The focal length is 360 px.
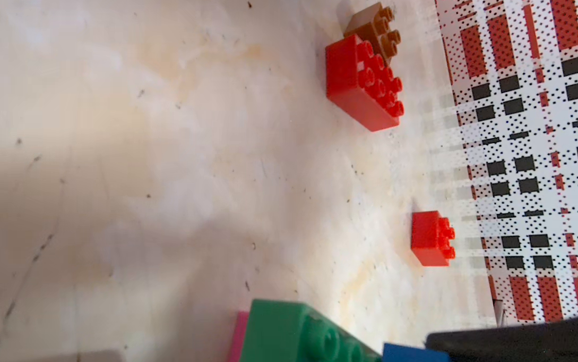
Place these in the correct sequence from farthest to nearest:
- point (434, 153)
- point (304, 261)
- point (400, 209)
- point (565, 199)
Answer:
1. point (565, 199)
2. point (434, 153)
3. point (400, 209)
4. point (304, 261)

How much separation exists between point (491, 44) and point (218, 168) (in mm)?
563

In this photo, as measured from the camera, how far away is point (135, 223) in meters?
0.100

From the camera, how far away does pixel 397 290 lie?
267 millimetres

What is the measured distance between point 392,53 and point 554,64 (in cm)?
40.7

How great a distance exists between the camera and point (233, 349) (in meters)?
0.126

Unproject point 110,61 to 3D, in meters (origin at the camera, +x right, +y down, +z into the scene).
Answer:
(-0.053, -0.033, 0.099)

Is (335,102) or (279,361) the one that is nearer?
(279,361)

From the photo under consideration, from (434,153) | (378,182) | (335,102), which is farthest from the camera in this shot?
(434,153)

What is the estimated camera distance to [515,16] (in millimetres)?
548

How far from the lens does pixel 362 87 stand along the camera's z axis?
0.693 ft

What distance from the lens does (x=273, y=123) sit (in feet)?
0.545

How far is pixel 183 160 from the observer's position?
118 mm

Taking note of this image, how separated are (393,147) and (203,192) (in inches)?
8.27

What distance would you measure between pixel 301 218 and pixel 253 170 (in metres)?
0.039

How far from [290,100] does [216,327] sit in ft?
0.352

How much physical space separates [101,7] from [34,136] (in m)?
0.043

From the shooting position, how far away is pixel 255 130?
15.4 cm

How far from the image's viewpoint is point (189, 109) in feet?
0.404

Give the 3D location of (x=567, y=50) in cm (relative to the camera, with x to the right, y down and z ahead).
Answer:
(35.4, -15.8, 53.1)

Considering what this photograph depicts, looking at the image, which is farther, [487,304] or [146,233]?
[487,304]

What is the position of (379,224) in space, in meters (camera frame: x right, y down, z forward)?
(0.059, 0.028, 0.256)

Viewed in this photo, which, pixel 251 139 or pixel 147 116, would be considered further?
pixel 251 139
